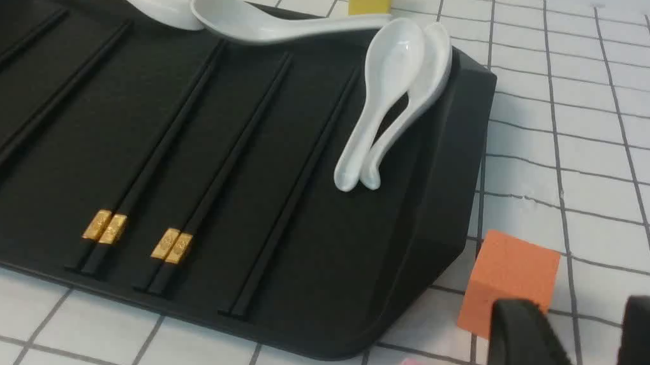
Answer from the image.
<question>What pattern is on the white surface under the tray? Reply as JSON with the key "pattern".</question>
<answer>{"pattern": "grid of dark lines"}</answer>
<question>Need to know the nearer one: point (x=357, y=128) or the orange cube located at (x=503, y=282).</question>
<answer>the orange cube located at (x=503, y=282)</answer>
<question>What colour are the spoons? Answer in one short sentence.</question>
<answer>The spoons are white.</answer>
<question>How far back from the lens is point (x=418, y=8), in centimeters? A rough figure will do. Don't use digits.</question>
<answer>fifty-six centimetres</answer>
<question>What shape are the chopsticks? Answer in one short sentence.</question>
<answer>They are long, thin and straight.</answer>
